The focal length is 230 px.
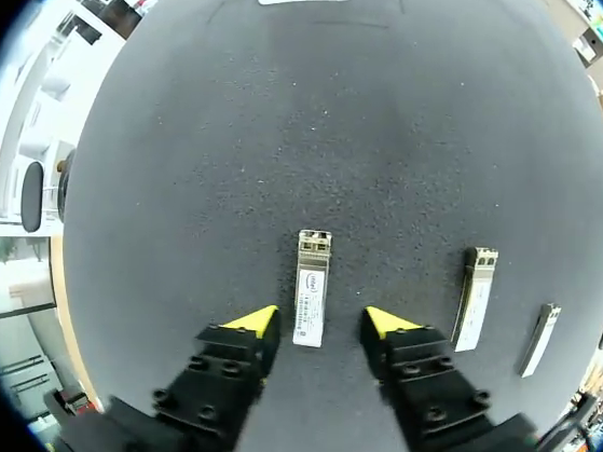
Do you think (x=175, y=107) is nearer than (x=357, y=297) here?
No

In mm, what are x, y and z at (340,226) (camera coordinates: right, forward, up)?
(18, 105, 0)

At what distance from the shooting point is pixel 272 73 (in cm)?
11.5

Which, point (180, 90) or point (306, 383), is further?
point (180, 90)

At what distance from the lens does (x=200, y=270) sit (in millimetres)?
118

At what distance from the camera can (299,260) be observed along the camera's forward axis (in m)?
0.101

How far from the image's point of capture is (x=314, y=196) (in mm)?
108

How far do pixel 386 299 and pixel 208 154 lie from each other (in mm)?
123

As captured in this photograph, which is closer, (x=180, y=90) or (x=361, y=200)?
(x=361, y=200)

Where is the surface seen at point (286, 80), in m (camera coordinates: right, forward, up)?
(-0.010, 0.113, 0.085)

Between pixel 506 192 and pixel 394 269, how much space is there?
82mm

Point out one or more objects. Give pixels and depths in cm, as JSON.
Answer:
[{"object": "modules", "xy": [310, 303], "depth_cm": 10.2}]

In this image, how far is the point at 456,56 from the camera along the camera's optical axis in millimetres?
94

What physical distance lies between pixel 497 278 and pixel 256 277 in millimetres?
132

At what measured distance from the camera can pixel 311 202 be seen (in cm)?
10.8

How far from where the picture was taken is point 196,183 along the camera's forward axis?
0.394 ft

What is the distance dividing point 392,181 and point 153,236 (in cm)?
14.4

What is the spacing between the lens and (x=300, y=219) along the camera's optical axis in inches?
4.27
